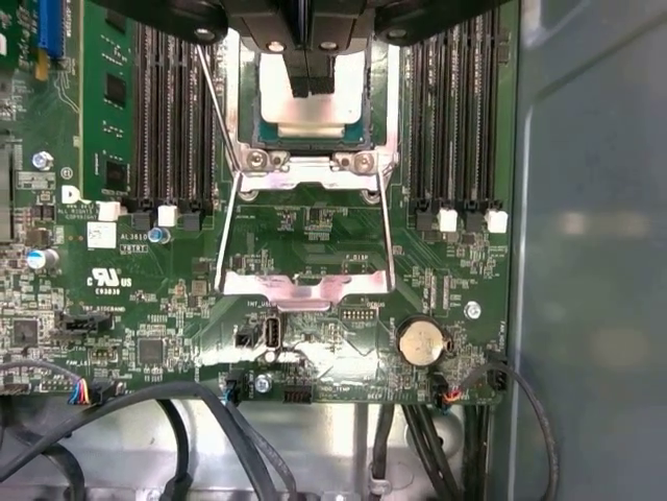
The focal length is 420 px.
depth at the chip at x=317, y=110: 17.4 centimeters
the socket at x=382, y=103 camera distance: 18.0 centimeters
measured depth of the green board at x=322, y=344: 18.8 centimeters
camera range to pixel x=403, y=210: 18.5 centimeters
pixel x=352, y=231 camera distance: 18.5 centimeters
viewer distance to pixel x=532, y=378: 16.9 centimeters
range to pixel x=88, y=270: 18.6 centimeters
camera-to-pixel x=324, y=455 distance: 20.5 centimeters
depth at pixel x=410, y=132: 18.1 centimeters
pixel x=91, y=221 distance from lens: 18.5 centimeters
